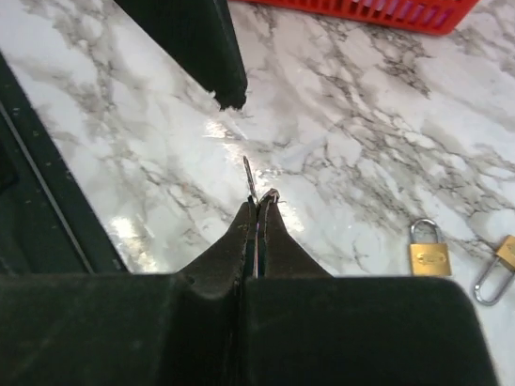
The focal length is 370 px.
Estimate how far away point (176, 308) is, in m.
0.04
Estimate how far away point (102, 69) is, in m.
0.45
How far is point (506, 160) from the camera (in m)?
0.40
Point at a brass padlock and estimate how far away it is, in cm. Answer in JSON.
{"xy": [429, 256], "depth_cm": 35.4}
